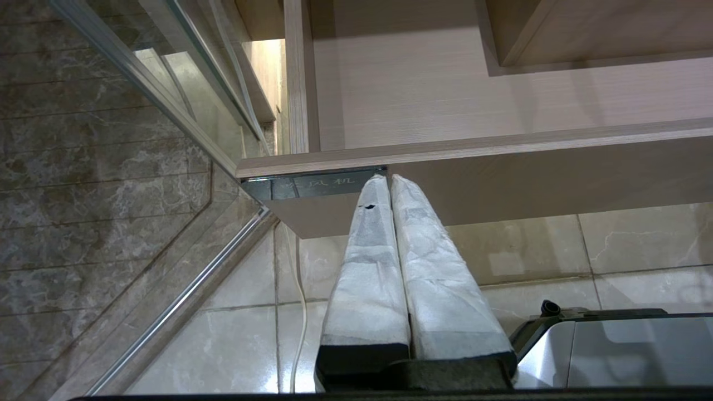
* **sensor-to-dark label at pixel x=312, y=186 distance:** 26 centimeters
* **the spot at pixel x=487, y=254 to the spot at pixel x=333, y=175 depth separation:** 42 centimeters
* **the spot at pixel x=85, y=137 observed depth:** 69 centimeters
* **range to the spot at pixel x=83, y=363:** 58 centimeters
